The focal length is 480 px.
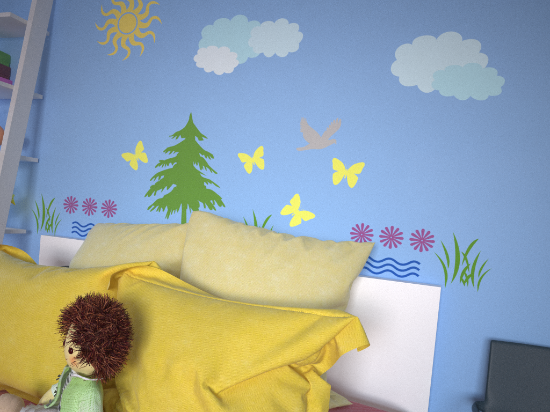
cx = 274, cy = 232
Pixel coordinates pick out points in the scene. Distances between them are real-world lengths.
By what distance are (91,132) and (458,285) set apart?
5.00 ft

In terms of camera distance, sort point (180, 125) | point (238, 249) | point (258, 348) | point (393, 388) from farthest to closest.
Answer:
1. point (180, 125)
2. point (393, 388)
3. point (238, 249)
4. point (258, 348)

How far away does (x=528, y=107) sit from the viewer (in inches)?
56.0

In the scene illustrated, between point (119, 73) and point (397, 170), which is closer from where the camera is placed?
point (397, 170)

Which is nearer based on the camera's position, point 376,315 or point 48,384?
point 48,384

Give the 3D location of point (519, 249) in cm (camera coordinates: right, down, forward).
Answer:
(73, 5, 143)

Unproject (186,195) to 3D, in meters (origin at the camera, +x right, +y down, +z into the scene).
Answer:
(-0.34, -0.14, 1.81)

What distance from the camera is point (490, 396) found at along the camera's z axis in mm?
1365

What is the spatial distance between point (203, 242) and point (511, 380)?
38.6 inches

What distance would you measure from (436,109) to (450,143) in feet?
0.38

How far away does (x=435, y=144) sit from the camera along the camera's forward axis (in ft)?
4.95

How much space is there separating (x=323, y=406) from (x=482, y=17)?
1246 millimetres

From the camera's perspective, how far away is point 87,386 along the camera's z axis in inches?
37.6

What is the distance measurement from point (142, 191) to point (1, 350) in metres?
0.85

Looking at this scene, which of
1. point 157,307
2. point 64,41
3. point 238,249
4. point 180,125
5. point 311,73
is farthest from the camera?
point 64,41

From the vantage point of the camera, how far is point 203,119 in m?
1.78

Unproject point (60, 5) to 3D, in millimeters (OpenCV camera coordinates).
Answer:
(-901, -957, 2002)

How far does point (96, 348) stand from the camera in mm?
928

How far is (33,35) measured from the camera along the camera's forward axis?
191 cm

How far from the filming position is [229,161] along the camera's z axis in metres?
1.75

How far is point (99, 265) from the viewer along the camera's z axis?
150 centimetres

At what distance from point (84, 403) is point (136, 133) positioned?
1.20m

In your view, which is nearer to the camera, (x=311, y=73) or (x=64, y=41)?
(x=311, y=73)
